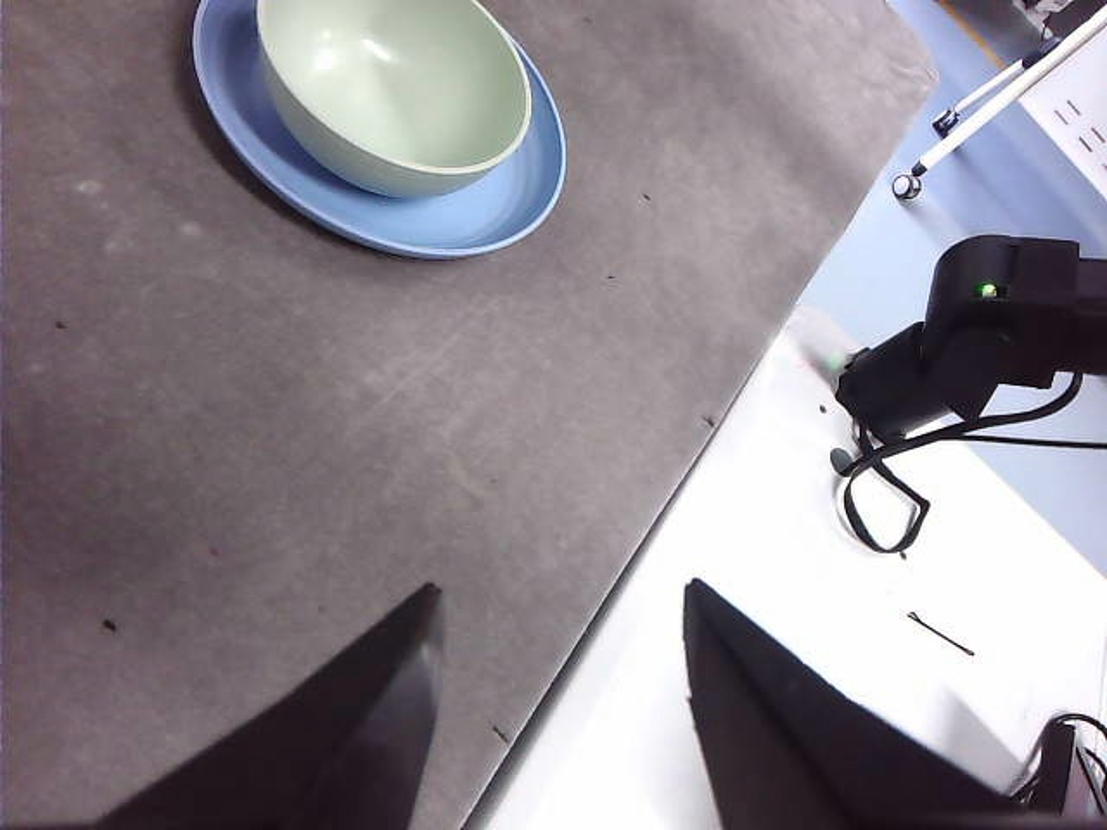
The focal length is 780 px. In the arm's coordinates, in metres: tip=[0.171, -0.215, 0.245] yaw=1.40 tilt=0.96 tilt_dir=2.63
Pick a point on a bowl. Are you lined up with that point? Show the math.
Bowl: at (391, 85)
Going straight down, the gripper lands at: (320, 763)
Gap right in the image ≈ -0.016 m, after correcting for the viewing angle (in raw pixels, the point is right of the landing spot)
Gap up in the image ≈ 0.356 m
Image right, in the arm's axes = (cos(yaw), sin(yaw)) = (cos(1.40), sin(1.40)) = (0.170, 0.985)
Image up, in the arm's axes = (-sin(yaw), cos(yaw)) = (-0.985, 0.170)
Move = gap right × image right + gap up × image up = -0.016 × (0.170, 0.985) + 0.356 × (-0.985, 0.170) = (-0.353, 0.045) m
Target = tip + move = (0.171, -0.215) + (-0.353, 0.045) = (-0.182, -0.170) m
Distance to move = √((-0.353)² + 0.045²) = 0.356 m
Lined up (within 0.02 m)? 0.356 ≥ 0.02, so no
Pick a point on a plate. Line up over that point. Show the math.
Plate: at (502, 194)
Going straight down, the gripper lands at: (320, 763)
Gap right in the image ≈ 0.054 m
Gap up in the image ≈ 0.303 m
Image right, in the arm's axes = (cos(yaw), sin(yaw)) = (cos(1.40), sin(1.40)) = (0.170, 0.985)
Image up, in the arm's axes = (-sin(yaw), cos(yaw)) = (-0.985, 0.170)
Move = gap right × image right + gap up × image up = 0.054 × (0.170, 0.985) + 0.303 × (-0.985, 0.170) = (-0.289, 0.105) m
Target = tip + move = (0.171, -0.215) + (-0.289, 0.105) = (-0.118, -0.110) m
Distance to move = √((-0.289)² + 0.105²) = 0.307 m
Lined up already (within 0.02 m)? 0.307 ≥ 0.02, so no
